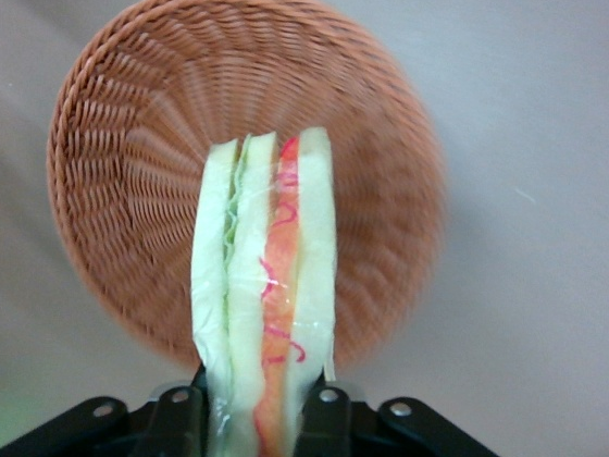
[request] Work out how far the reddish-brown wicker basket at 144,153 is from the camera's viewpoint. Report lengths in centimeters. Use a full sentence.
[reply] The reddish-brown wicker basket at 144,153 lies at roughly 34.3 cm from the camera.
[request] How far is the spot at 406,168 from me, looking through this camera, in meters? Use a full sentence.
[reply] In camera coordinates, the spot at 406,168 has a depth of 0.288 m.
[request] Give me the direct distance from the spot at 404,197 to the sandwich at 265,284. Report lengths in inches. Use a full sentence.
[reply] Measured in 3D, the distance from the spot at 404,197 to the sandwich at 265,284 is 7.4 in.
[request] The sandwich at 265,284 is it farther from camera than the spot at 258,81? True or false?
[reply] false
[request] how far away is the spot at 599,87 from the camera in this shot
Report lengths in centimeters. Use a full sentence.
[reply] Along the camera's viewing axis, the spot at 599,87 is 28.4 cm out.
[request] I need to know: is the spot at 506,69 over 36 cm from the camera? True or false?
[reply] false
